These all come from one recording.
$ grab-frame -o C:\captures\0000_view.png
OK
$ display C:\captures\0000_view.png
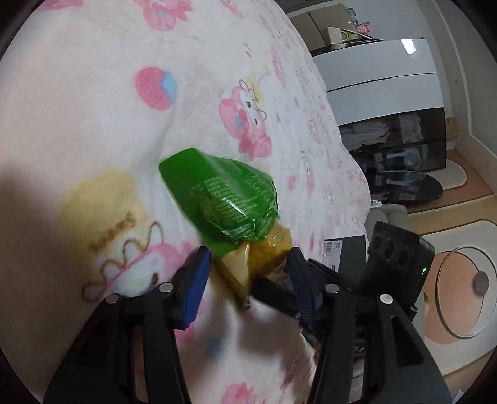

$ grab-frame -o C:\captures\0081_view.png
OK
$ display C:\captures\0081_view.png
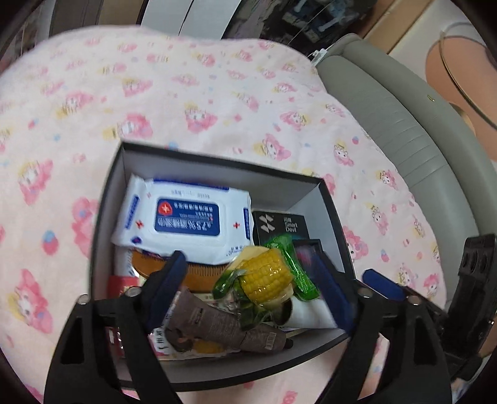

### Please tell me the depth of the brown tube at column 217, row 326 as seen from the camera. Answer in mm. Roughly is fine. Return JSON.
{"result_mm": 157}

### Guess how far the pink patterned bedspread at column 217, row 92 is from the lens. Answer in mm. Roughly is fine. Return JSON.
{"result_mm": 482}

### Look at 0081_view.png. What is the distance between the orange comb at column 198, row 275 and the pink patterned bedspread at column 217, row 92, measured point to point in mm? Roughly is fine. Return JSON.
{"result_mm": 490}

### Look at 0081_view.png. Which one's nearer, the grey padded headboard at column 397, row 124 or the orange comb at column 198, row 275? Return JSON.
{"result": "orange comb"}

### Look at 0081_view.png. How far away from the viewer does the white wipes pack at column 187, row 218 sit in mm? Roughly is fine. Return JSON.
{"result_mm": 210}

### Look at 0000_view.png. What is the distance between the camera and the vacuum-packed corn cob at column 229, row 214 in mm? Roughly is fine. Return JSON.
{"result_mm": 96}

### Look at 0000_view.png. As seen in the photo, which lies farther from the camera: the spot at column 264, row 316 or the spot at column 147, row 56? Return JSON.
{"result": "spot at column 264, row 316"}

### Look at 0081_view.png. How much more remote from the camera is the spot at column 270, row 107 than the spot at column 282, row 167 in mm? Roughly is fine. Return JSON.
{"result_mm": 131}

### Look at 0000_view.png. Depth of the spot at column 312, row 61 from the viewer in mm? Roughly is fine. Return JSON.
{"result_mm": 753}

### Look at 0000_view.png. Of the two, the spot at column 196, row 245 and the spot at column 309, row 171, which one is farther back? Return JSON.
{"result": "spot at column 309, row 171"}

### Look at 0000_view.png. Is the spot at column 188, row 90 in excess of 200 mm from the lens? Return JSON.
{"result": false}

